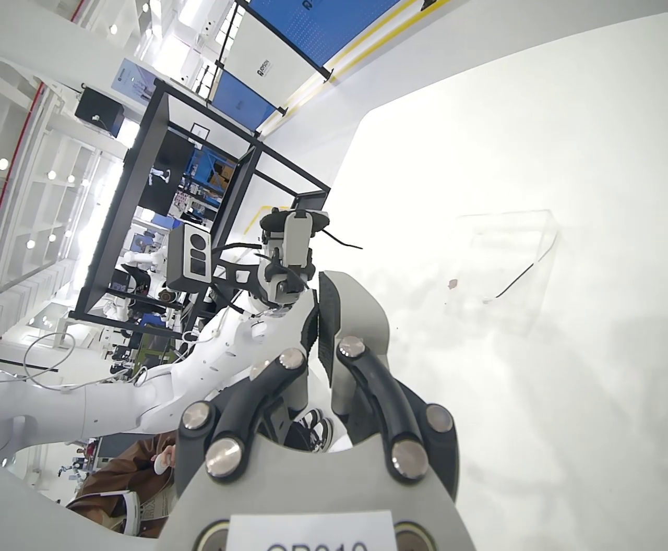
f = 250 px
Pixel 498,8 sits 1.163 m from the camera.
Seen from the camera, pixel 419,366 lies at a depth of 0.320 m.
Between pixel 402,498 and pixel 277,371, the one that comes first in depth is pixel 402,498.
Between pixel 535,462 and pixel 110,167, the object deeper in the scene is pixel 110,167.
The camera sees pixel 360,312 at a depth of 0.092 m.
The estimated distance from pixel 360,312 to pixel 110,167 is 5.142 m.
